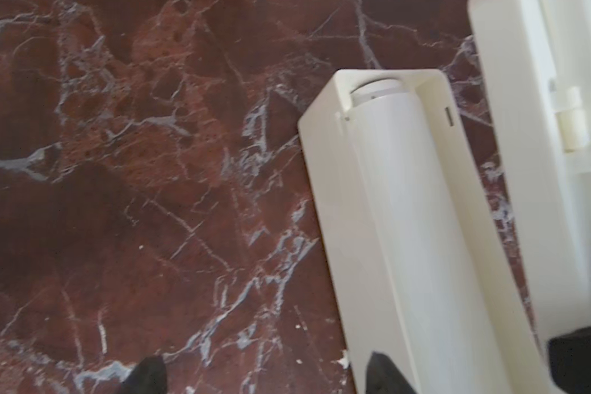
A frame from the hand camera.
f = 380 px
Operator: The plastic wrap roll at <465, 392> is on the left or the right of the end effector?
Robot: right
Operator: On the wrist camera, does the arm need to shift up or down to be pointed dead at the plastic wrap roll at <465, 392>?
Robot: Down, in the image.
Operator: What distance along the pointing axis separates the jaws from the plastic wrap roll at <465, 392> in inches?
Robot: 2.4 inches more.
